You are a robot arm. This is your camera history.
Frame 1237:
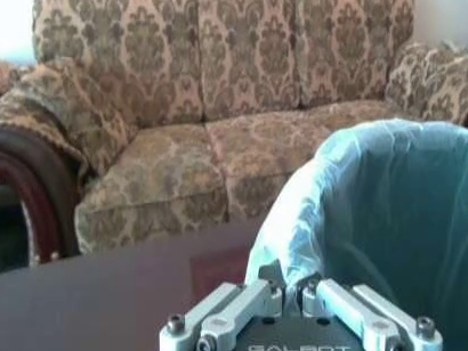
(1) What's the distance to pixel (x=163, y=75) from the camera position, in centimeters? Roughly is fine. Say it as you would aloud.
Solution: one hundred eighty-one centimetres
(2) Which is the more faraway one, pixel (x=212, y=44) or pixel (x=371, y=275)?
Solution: pixel (x=212, y=44)
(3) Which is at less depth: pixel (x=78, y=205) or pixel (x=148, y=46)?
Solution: pixel (x=78, y=205)
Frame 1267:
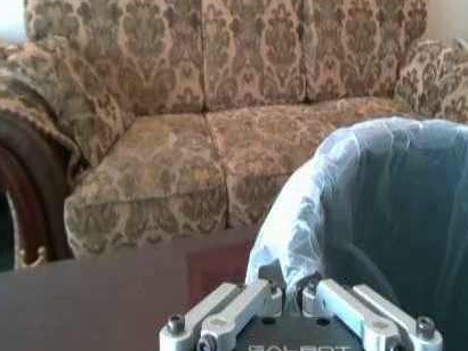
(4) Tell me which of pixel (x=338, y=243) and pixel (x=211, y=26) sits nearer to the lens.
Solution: pixel (x=338, y=243)
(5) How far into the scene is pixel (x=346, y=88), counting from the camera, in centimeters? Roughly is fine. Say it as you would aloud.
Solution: one hundred eighty-eight centimetres
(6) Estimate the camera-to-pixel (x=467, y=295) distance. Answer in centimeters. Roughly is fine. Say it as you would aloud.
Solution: twenty-eight centimetres
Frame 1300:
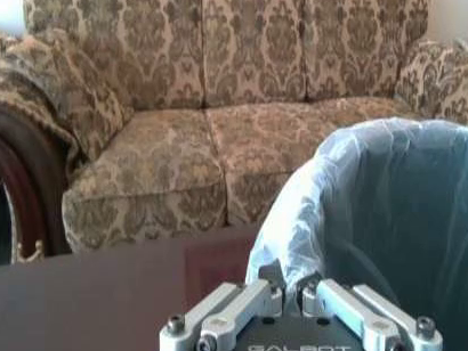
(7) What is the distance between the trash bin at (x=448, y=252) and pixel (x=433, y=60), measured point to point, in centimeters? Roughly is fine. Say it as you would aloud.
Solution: one hundred seventy-eight centimetres
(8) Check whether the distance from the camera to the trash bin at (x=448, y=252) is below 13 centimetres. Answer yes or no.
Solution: no
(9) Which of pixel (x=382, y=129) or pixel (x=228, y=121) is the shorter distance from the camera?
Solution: pixel (x=382, y=129)
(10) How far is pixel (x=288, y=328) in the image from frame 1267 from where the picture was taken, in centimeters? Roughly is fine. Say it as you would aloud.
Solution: fifteen centimetres
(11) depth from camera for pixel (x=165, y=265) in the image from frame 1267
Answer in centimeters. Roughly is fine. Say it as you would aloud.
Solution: eighty-six centimetres
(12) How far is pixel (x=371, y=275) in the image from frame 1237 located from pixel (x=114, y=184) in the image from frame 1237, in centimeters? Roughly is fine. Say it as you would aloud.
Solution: one hundred twenty-two centimetres
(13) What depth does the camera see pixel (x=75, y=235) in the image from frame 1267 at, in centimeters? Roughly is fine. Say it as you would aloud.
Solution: one hundred twenty-five centimetres
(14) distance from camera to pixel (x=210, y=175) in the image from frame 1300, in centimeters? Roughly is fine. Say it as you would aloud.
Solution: one hundred thirty-one centimetres
